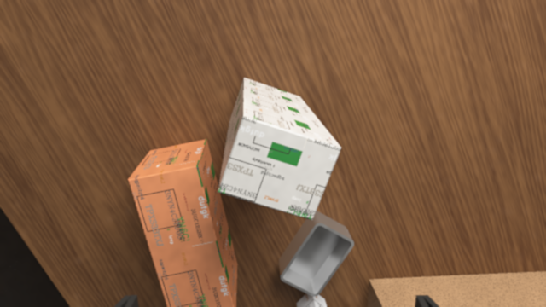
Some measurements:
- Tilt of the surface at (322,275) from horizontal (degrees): 89
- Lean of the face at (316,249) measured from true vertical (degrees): 90
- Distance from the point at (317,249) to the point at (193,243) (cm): 16.1
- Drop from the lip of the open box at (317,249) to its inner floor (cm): 2.8
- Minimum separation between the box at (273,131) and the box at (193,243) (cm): 2.9
